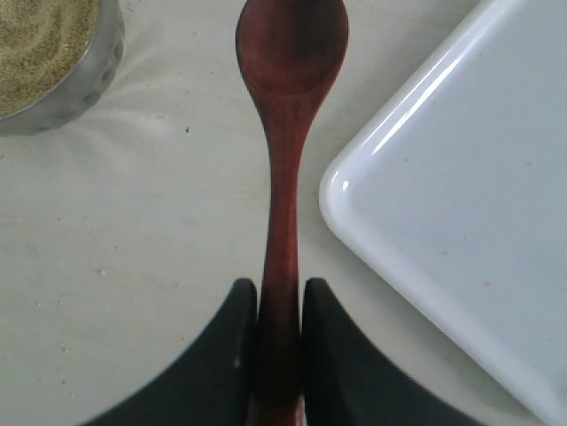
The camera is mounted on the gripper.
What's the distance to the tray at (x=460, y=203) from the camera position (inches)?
10 in
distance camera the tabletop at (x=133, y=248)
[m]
0.28 m
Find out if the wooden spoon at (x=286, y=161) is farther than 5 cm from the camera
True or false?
True
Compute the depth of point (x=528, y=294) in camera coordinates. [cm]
24 cm
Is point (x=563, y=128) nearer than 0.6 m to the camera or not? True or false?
True
